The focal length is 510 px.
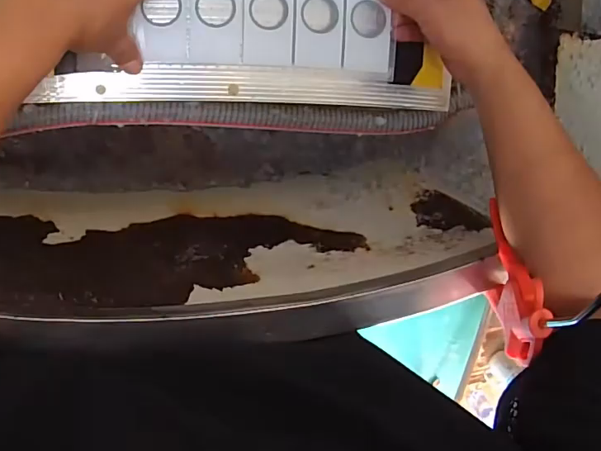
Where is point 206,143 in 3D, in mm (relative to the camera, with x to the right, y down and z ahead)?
(-117, -103, 630)

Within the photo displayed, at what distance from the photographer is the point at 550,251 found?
0.333 metres

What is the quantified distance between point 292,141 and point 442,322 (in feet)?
3.907

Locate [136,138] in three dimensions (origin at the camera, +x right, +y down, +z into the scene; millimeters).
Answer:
(-200, -107, 598)

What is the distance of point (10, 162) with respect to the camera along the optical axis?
1.857 feet

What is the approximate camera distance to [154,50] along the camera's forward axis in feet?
1.308

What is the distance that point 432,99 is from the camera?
1.626ft

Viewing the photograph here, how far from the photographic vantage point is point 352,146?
2.246 ft

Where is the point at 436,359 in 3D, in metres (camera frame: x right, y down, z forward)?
(0.498, 0.463, 1.719)

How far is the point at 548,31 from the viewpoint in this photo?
2.252ft

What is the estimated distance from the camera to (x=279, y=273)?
45.0 centimetres

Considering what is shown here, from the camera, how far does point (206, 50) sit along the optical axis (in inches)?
16.14

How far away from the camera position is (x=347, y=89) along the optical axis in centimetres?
46.4
